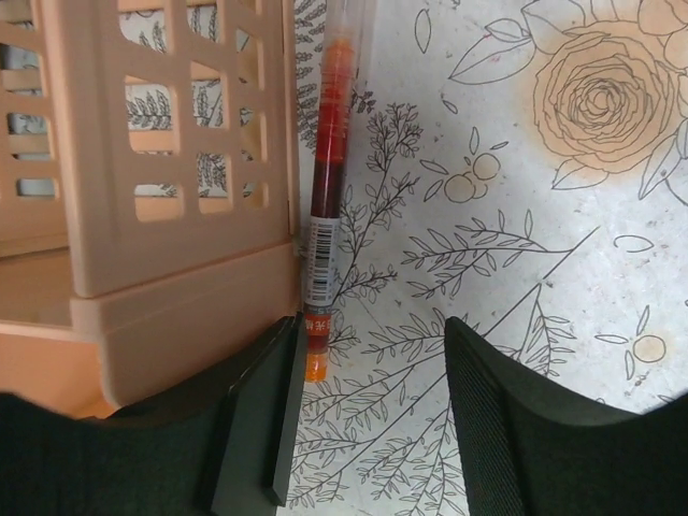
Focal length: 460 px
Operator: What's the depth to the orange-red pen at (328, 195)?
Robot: 0.150 m
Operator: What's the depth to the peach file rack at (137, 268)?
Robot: 0.092 m
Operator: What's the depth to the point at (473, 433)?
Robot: 0.100 m
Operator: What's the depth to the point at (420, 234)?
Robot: 0.151 m
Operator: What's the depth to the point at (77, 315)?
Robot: 0.083 m
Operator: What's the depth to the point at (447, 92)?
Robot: 0.141 m
